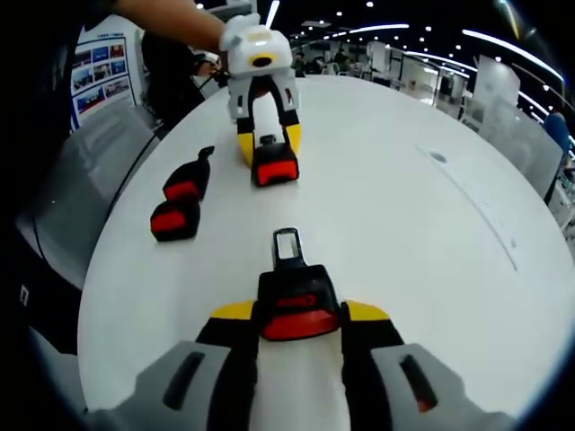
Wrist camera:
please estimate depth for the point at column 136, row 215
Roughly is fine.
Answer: Approx. 20 centimeters.
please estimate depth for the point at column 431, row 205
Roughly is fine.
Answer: Approx. 19 centimeters.
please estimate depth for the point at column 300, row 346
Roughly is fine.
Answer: Approx. 11 centimeters.
